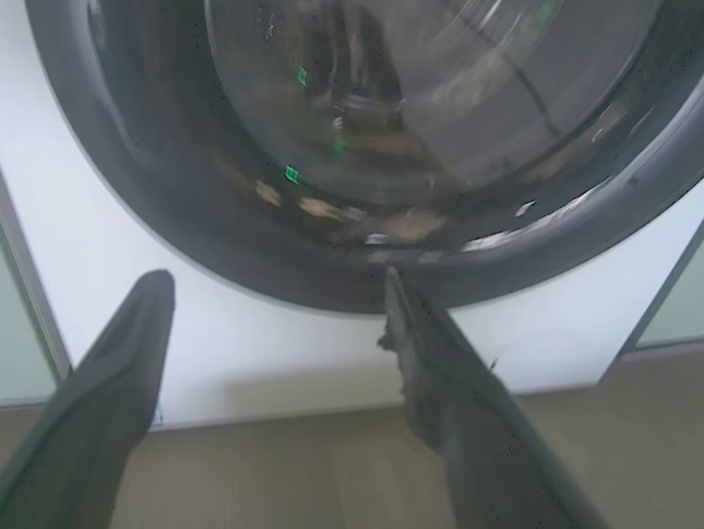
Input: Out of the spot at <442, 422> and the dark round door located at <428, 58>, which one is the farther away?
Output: The dark round door located at <428, 58>.
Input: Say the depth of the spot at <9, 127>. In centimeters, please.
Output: 33.9 cm.
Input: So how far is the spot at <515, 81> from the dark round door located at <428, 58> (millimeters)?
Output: 73 mm.
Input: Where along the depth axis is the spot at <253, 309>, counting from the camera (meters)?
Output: 0.501 m.
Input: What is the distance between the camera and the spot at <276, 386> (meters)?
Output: 0.588 m.
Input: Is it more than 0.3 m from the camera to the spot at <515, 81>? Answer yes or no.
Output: Yes.
